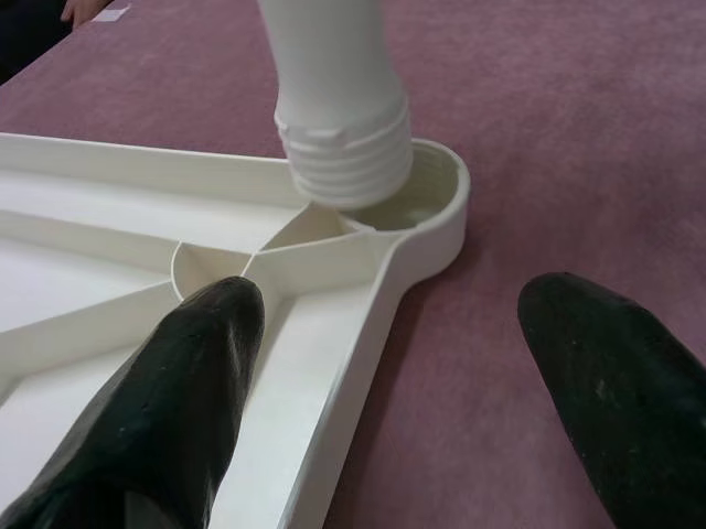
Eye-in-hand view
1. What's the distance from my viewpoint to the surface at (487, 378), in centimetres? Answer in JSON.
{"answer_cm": 14.8}
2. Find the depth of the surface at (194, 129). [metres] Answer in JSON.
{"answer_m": 0.304}
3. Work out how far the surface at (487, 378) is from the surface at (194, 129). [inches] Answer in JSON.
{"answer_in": 10.0}
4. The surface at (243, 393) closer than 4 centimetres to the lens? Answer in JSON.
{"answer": false}
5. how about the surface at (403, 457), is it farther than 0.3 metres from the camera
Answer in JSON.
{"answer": false}
